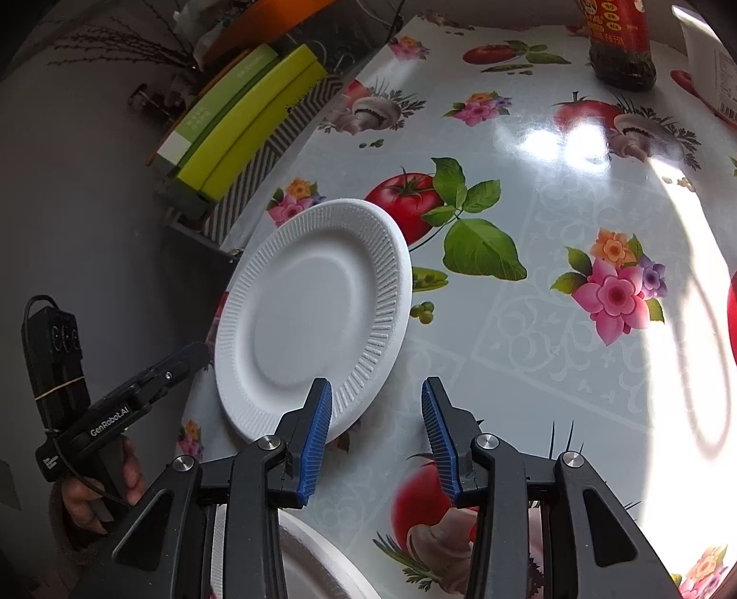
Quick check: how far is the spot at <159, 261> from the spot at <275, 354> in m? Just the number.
0.89
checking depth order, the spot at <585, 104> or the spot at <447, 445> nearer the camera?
spot at <447, 445>
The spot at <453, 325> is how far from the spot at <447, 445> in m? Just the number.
0.07
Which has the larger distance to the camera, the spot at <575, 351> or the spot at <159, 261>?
spot at <159, 261>
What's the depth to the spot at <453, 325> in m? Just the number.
0.14
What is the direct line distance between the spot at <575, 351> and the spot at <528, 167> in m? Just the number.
0.11
